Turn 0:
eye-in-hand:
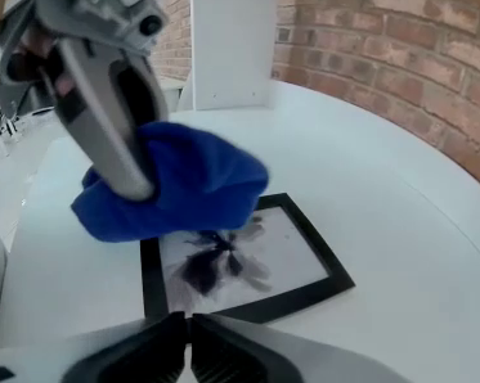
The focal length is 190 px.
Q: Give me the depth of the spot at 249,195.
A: Somewhere near 11.3 centimetres.
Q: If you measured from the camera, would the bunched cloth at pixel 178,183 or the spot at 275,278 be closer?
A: I'd say the bunched cloth at pixel 178,183.
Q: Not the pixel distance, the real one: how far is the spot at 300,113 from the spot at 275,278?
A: About 45.9 centimetres.
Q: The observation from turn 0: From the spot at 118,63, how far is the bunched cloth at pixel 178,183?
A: They're about 8.6 centimetres apart.
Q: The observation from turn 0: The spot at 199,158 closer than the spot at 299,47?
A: yep
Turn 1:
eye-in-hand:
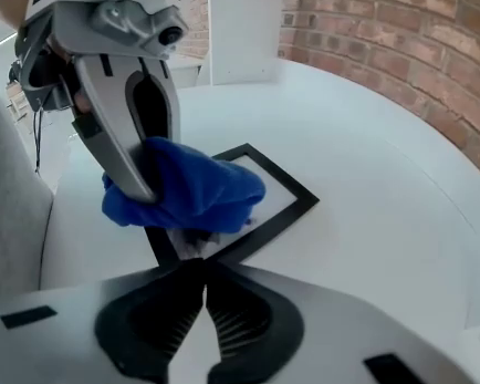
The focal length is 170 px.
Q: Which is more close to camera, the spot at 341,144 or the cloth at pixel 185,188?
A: Pretty sure it's the cloth at pixel 185,188.
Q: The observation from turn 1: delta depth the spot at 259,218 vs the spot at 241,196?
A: The gap is 4.1 centimetres.
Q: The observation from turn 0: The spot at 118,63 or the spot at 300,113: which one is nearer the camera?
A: The spot at 118,63 is closer to the camera.
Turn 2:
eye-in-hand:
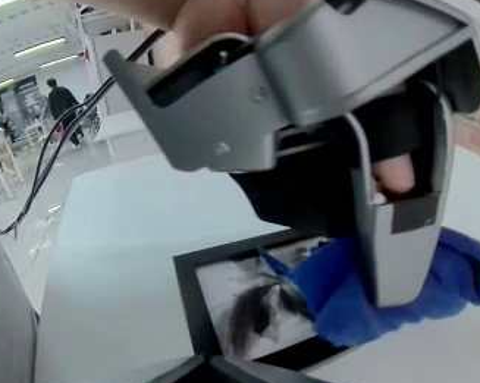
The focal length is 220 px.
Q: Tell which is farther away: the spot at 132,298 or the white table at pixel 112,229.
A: The white table at pixel 112,229, by depth.
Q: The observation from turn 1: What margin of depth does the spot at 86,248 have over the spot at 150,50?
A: 2.3 centimetres, approximately.
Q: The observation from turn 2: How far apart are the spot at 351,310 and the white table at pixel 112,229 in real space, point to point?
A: 24.4 centimetres or so.
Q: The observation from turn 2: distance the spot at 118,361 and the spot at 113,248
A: Straight line: 12.1 centimetres.
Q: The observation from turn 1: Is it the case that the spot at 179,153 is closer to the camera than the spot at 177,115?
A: yep
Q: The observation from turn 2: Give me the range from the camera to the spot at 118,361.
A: About 10.1 centimetres.
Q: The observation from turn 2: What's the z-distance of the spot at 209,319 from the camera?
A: About 13.3 centimetres.
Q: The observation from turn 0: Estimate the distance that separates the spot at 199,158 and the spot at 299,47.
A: My estimate is 61.6 centimetres.
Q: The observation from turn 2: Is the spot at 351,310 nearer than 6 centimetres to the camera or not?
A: nope
